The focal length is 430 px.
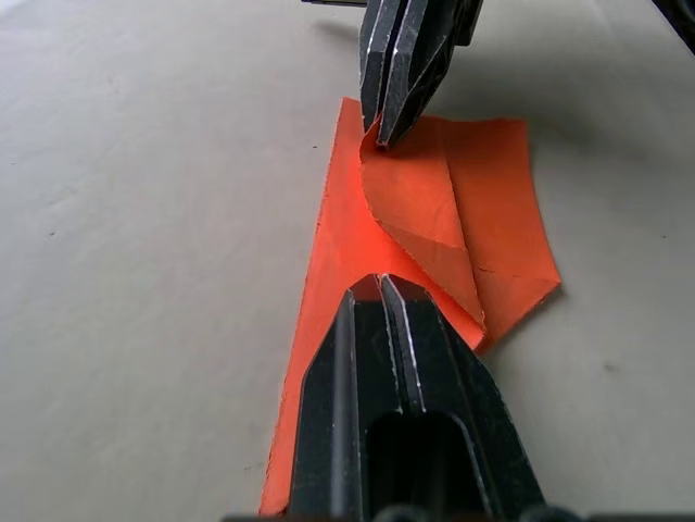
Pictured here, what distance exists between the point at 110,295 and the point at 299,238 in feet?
0.165

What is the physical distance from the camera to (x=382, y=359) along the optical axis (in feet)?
0.211

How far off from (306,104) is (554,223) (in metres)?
0.097

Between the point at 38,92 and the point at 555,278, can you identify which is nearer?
the point at 555,278

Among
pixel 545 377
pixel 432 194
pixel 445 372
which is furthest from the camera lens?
pixel 432 194

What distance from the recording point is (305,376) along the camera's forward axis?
0.069 meters

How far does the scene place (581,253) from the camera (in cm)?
13.2

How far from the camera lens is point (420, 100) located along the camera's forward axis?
14.0cm

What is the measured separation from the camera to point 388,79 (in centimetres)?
13.5

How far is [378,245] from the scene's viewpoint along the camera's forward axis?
0.386 ft

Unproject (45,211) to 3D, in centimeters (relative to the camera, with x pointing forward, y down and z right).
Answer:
(12.1, -1.4, -8.6)

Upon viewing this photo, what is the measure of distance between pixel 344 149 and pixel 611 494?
119 millimetres

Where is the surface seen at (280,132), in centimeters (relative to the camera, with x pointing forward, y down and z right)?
(15.0, -4.5, -2.4)

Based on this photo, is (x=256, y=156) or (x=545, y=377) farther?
(x=256, y=156)

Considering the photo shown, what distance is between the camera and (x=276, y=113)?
0.511 feet

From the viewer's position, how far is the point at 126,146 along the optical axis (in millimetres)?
140

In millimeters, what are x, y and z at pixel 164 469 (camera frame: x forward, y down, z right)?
(84, 42, -36)

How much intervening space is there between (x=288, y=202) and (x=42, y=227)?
2.68 inches

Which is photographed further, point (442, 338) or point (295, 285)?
point (295, 285)

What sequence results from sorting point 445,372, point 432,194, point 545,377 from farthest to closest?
point 432,194 > point 545,377 > point 445,372

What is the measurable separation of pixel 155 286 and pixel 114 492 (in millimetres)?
47

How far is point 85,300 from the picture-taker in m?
0.105

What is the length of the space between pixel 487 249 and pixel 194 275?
0.082 metres
